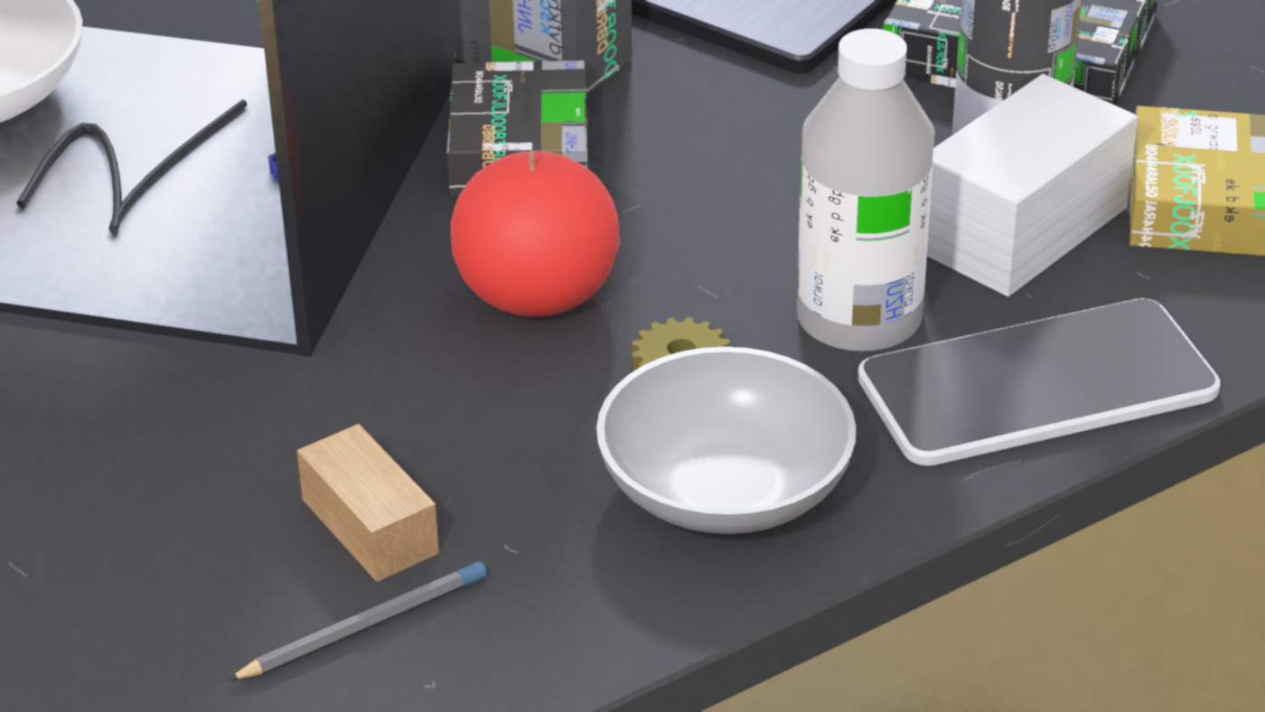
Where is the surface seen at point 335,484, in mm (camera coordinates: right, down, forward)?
(-128, 56, 1185)

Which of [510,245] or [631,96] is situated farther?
[631,96]

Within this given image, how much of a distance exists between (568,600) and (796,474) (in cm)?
12.5

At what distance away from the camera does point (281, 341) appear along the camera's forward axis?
130.0cm

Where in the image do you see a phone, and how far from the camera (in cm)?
(1036, 381), 126.7 cm

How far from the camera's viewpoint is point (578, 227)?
1.279 metres

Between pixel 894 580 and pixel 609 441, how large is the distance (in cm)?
14.0

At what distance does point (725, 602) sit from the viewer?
116.6 cm

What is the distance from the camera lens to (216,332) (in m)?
1.306

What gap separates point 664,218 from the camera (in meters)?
1.385

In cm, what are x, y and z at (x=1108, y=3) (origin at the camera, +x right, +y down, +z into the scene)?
(25.6, -19.0, 147.8)

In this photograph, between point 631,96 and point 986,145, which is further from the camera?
point 631,96

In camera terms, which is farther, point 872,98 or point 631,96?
point 631,96

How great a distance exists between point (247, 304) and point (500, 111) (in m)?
0.178

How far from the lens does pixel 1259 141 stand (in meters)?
1.381

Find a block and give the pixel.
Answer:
(368, 502)

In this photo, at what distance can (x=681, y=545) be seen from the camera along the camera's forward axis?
119.5 cm

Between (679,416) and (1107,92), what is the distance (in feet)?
1.123

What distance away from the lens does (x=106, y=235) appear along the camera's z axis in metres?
1.369
